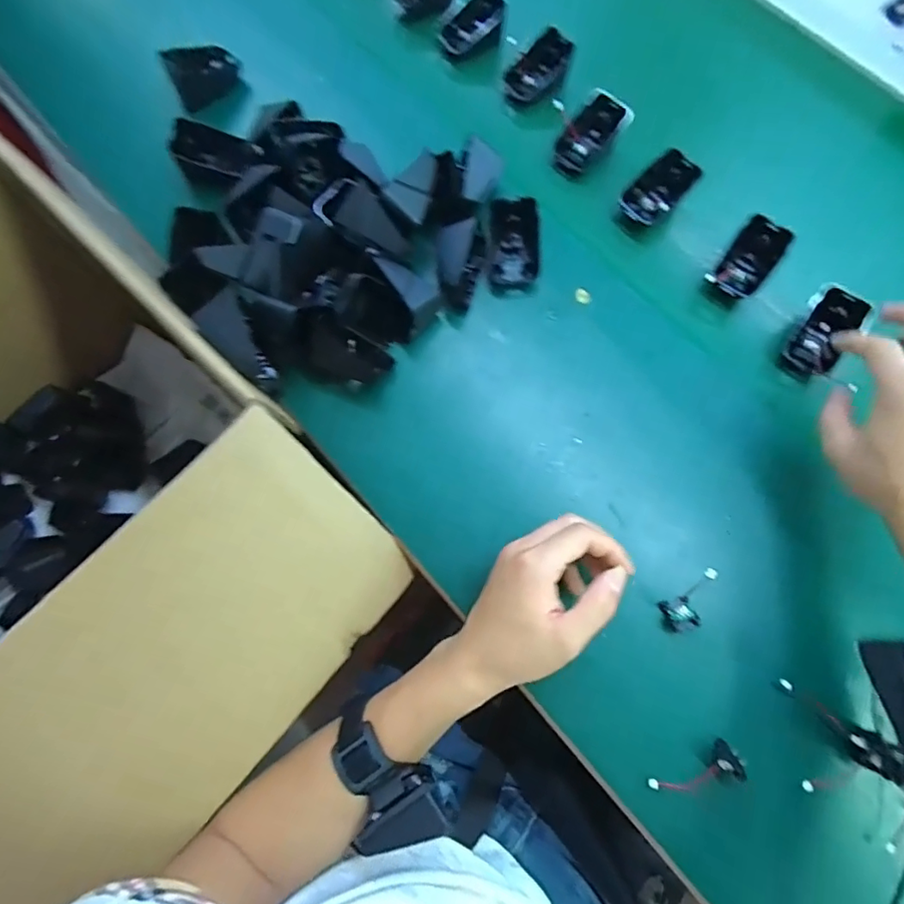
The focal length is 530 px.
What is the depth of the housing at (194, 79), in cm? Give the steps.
Edge pixels: (169, 48), (199, 112)
Actual size ~ 6.8 cm
Size in the image = sqrt((199 - 169)**2 + (112 - 48)**2) = 71 px
Depth = focal length * actual size / size in the image = 530 * 6.8 / 71 = 50.8 cm
